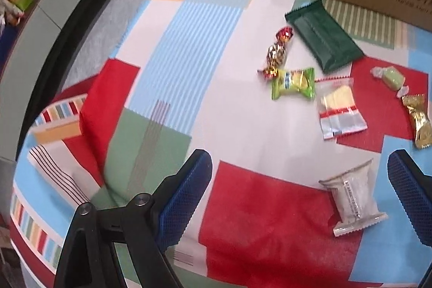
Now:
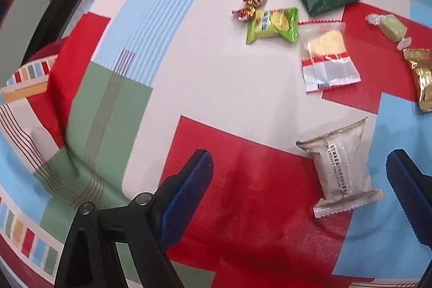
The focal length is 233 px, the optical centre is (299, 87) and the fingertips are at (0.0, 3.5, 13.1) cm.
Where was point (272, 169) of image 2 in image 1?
[299, 201]
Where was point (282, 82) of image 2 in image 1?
[304, 131]
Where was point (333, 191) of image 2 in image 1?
[348, 215]
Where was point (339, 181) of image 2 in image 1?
[352, 208]
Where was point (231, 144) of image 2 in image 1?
[264, 183]
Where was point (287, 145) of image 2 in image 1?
[311, 182]
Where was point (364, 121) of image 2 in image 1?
[371, 161]
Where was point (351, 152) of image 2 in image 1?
[361, 186]
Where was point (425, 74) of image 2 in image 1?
[420, 117]
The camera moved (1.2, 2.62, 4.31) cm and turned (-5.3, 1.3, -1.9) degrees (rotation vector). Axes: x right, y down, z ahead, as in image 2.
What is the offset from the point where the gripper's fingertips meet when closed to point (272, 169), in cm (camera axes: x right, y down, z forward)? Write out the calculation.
Same point in image 1: (299, 201)
Lens distortion: noticeable, but triangulation still works here
Corrected for the turn = (299, 201) rotated by (5.3, -1.3, 1.9) degrees = (291, 175)
Shift in x = 291 - 272 = 19 px
Pixels from centre = 291 - 299 = -8 px
Depth = (focal length * move right - pixels from centre * move ahead) / shift = (233 * 1.2 - (-8) * 4.31) / 19 = (279.6 - (-34.48)) / 19 = 314.08 / 19 = 16.5 cm
Right of the camera ~ -2.0 cm
Down from the camera ~ 6.1 cm
Offset = (right, down, depth) - fingertips = (-2.0, 6.1, 16.5) - (0.0, 3.5, 13.1) = (-2.0, 2.6, 3.4) cm
Between the fingers? no
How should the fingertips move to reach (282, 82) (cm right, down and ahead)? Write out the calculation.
Same point in image 1: (304, 131)
Lens distortion: small
Corrected for the turn = (304, 131) rotated by (5.3, -1.3, 1.9) degrees = (298, 109)
Shift in y = 109 - 82 = 27 px
Pixels from centre = 109 - 87 = 22 px
Depth = (focal length * move down - pixels from centre * move ahead) / shift = (233 * 2.62 - 22 * 4.31) / 27 = (610.46 - 94.82) / 27 = 515.64 / 27 = 19.1 cm
Right of the camera = (x - centre x) * depth / focal length = (282 - 299) * 19.1 / 233 = -1.4 cm
Down from the camera = (y - centre y) * depth / focal length = (82 - 87) * 19.1 / 233 = -0.4 cm
Offset = (right, down, depth) - fingertips = (-1.4, -0.4, 19.1) - (0.0, 3.5, 13.1) = (-1.4, -3.9, 6.0) cm
Between the fingers? no
